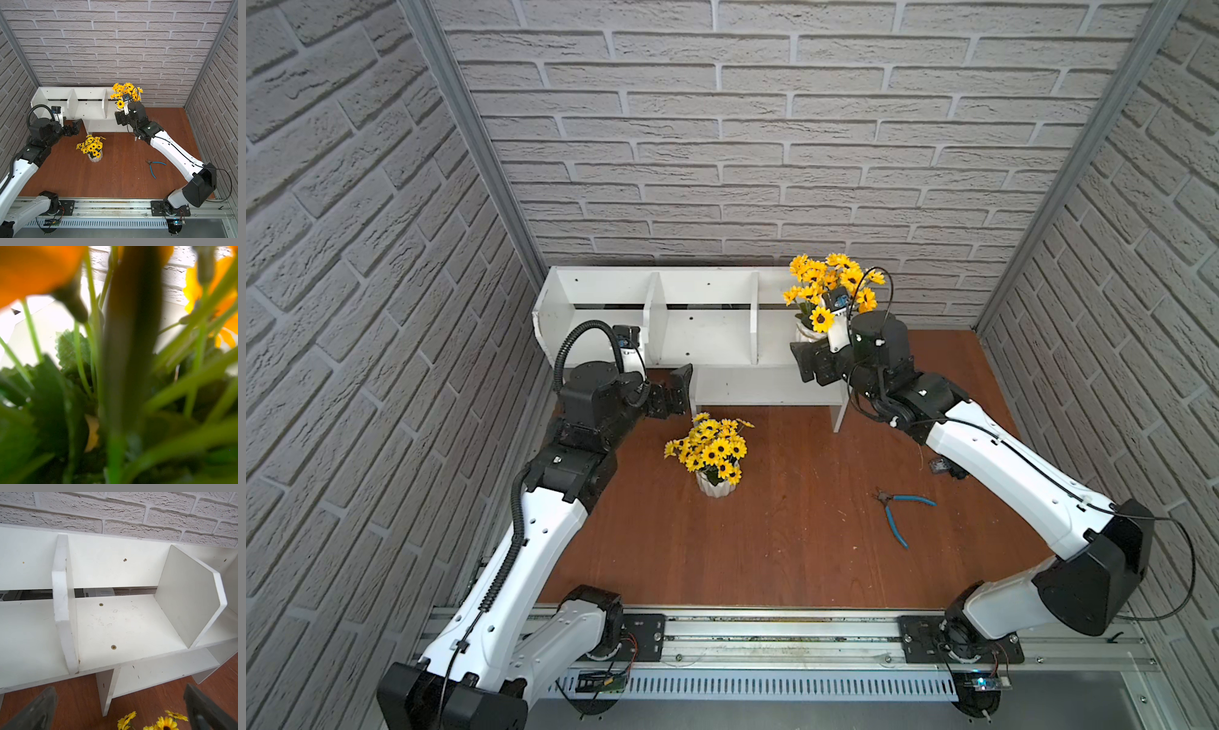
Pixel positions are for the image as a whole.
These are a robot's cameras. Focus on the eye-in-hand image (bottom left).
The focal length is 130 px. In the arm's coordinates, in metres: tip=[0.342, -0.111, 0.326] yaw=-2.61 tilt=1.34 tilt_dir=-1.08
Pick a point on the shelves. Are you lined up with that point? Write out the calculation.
Shelves: at (119, 625)
Going straight down, the gripper lands at: (113, 716)
Error right in the image ≈ 0.006 m
Error up in the image ≈ 0.123 m
Image right, in the arm's axes = (cos(yaw), sin(yaw)) = (cos(-2.61), sin(-2.61)) = (-0.862, -0.507)
Image up, in the arm's axes = (-sin(yaw), cos(yaw)) = (0.507, -0.862)
Move = error right × image right + error up × image up = 0.006 × (-0.862, -0.507) + 0.123 × (0.507, -0.862) = (0.057, -0.109) m
New position = tip + move = (0.342, -0.111) + (0.057, -0.109) = (0.399, -0.220) m
Distance to move = √(0.057² + (-0.109)²) = 0.123 m
Lined up (within 0.02 m)? 0.123 ≥ 0.02, so no
